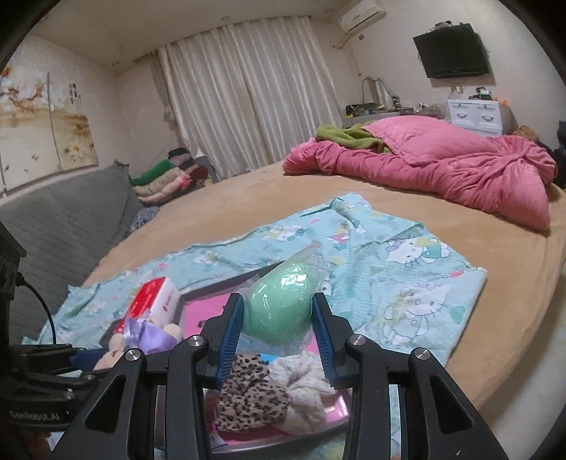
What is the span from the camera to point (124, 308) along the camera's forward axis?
0.48m

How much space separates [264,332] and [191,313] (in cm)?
32.0

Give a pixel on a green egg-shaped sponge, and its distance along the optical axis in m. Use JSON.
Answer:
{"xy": [281, 304], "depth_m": 0.112}

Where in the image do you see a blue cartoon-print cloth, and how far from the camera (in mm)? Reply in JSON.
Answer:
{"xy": [407, 269], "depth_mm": 314}

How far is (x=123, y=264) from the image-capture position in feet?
2.49

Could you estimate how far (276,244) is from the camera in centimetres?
54.2

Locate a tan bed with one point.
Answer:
(513,301)

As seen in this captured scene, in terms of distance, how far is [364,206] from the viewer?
55.2cm

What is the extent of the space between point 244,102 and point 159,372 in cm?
305.6

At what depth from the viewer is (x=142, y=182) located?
1.74 metres

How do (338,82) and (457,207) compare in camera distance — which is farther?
(338,82)

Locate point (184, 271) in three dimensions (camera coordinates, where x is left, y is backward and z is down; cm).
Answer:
(25.9, -56.0, 8.1)

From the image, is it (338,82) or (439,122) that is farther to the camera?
(338,82)

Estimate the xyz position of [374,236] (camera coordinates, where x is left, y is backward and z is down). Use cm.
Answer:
(-19.7, -42.1, -1.3)

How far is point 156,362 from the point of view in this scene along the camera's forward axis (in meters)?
0.07

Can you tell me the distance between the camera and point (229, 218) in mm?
834

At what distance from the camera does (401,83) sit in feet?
6.01

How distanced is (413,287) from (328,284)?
0.13 metres

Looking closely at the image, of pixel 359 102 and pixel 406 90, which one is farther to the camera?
pixel 359 102

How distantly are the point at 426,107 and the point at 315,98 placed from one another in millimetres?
1580

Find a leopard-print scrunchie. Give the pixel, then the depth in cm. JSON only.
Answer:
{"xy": [248, 393], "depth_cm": 18.2}
